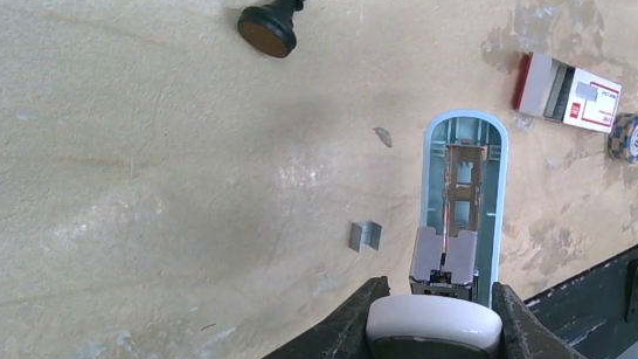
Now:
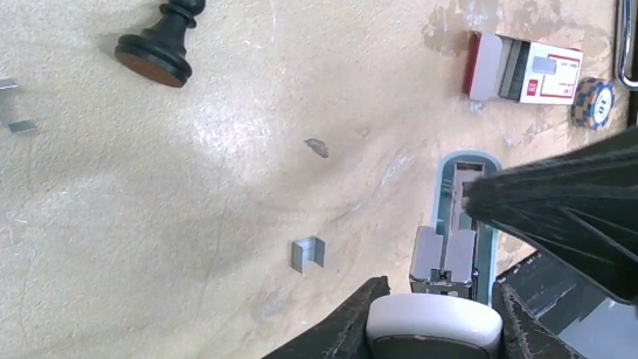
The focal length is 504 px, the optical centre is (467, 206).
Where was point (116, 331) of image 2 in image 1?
[195, 278]
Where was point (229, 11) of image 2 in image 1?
[327, 3]
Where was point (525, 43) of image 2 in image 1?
[570, 68]
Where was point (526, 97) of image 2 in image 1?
[569, 119]
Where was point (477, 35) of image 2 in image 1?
[528, 55]
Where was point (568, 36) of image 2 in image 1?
[608, 71]
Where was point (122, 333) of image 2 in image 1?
[200, 281]
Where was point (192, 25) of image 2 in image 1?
[299, 7]
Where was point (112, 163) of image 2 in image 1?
[218, 119]
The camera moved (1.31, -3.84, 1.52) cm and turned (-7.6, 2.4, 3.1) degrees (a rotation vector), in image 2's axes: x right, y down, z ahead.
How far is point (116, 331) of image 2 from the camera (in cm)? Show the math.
In image 1: (195, 278)
Lens distortion: small
Corrected for the turn = (195, 278) rotated by (7.6, -2.4, -3.1) degrees = (173, 227)
Disparity in y = 227 - 331 = -104 px
Pixels from centre = 227 - 206 = 21 px
Depth = (focal length · move down - pixels from centre · move ahead) / disparity = (504 · (-3.84) - 21 · 1.52) / (-104) = (-1935.36 - 31.92) / (-104) = -1967.28 / (-104) = 18.9 cm
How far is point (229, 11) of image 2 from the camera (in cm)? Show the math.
In image 1: (327, 3)
Lens distortion: small
Corrected for the turn = (327, 3) rotated by (7.6, -2.4, -3.1) degrees = (280, -74)
Disparity in y = -74 - 11 = -85 px
Pixels from centre = -74 - 206 = -280 px
Depth = (focal length · move down - pixels from centre · move ahead) / disparity = (504 · (-3.84) - (-280) · 1.52) / (-85) = (-1935.36 - (-425.6)) / (-85) = -1509.76 / (-85) = 17.8 cm
